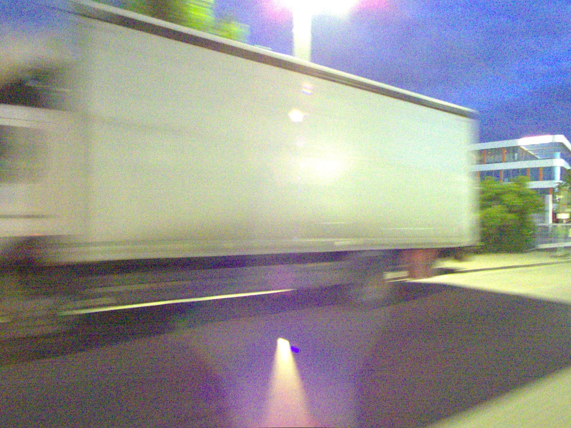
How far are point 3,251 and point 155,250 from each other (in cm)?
147

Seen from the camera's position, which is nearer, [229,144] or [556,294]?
[229,144]

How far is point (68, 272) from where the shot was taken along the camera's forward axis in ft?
15.2

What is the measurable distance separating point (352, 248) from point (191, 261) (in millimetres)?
2646

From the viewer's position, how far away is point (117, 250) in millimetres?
4131

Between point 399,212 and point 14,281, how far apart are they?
573 cm

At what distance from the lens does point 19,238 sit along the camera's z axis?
3.87 metres

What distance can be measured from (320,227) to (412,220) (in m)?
2.07

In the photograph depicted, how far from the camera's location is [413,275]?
6.73m

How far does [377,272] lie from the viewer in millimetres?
6239

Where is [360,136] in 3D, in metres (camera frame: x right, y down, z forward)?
(1.29, -1.27, 5.97)

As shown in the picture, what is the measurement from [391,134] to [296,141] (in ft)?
6.67

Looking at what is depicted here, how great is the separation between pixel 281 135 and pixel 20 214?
3253 millimetres

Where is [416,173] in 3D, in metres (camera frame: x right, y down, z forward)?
(2.48, -0.74, 6.56)

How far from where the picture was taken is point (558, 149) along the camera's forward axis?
67.4 m

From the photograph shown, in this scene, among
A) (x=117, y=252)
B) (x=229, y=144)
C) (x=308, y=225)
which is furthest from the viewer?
(x=308, y=225)

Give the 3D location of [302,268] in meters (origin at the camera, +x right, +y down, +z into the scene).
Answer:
(0.26, 0.82, 5.45)

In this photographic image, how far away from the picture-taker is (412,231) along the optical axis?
6.47 meters

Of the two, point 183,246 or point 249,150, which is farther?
point 249,150

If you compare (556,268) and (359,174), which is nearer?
(359,174)

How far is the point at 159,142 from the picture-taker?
14.4ft

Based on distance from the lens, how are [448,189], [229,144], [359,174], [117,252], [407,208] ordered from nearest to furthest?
[117,252]
[229,144]
[359,174]
[407,208]
[448,189]

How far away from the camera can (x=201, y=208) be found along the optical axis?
4651 mm
